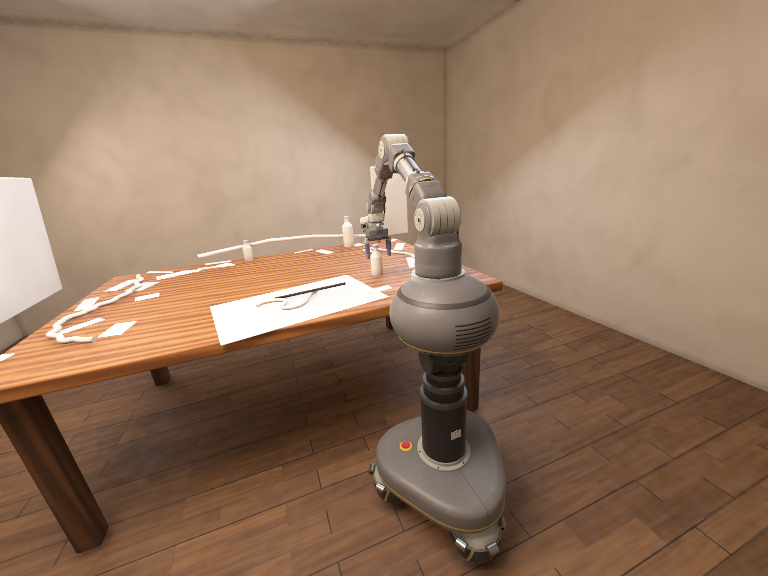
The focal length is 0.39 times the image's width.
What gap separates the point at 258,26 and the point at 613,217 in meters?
3.371

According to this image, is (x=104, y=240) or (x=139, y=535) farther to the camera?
(x=104, y=240)

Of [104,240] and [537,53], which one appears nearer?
[537,53]

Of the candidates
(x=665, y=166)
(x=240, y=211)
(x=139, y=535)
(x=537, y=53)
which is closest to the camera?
(x=139, y=535)

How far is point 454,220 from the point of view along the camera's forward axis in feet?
2.976

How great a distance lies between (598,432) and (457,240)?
4.368ft

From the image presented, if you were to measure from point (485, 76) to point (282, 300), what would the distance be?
3.233 meters

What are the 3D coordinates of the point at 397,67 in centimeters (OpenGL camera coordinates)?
(15.2, 247.7, -361.0)

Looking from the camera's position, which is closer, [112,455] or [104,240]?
[112,455]

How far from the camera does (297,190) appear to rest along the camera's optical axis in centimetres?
360.5

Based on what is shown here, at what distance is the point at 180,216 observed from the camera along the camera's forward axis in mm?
3273

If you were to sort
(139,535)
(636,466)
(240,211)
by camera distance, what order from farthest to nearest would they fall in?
(240,211) → (636,466) → (139,535)

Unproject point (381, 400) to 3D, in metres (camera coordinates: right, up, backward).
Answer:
(-0.015, -0.658, -1.880)

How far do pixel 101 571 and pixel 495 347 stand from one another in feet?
7.375

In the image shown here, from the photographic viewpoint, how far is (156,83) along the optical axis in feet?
9.540

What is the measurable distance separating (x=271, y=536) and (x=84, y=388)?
6.302 feet

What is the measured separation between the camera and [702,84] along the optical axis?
1.760 m

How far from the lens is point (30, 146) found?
273.2 centimetres

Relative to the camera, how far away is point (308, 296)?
1.393 metres

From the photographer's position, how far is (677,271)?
202.4 cm

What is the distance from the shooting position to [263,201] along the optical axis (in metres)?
3.512

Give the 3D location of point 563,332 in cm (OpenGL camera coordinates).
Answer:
(138.7, -34.4, -248.4)

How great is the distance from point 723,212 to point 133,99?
14.614ft
